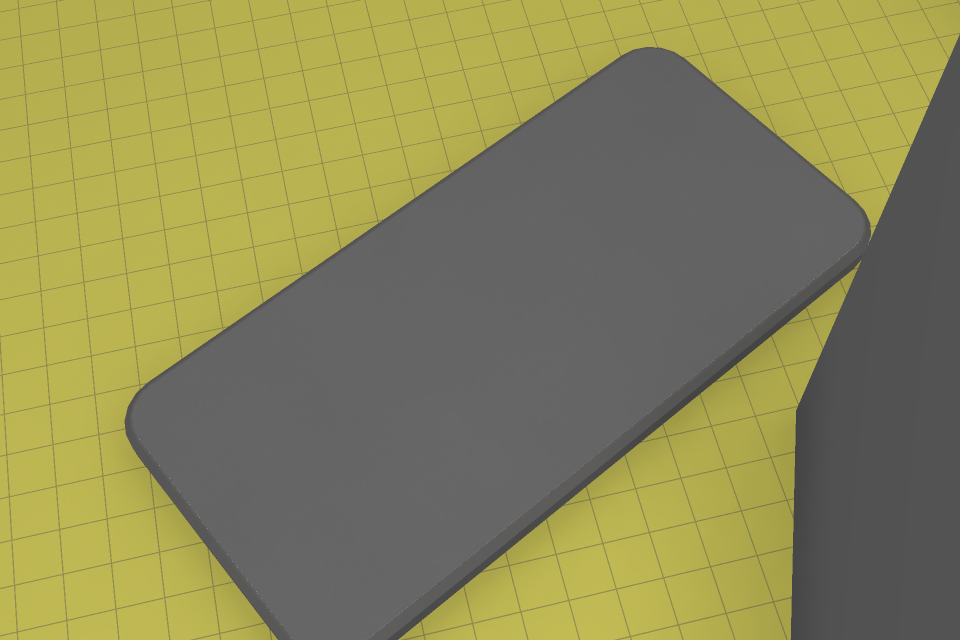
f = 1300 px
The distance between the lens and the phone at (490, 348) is 28 cm.
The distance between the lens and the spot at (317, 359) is 28 cm.
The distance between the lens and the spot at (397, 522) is 26 cm.
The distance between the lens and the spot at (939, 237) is 17 cm.
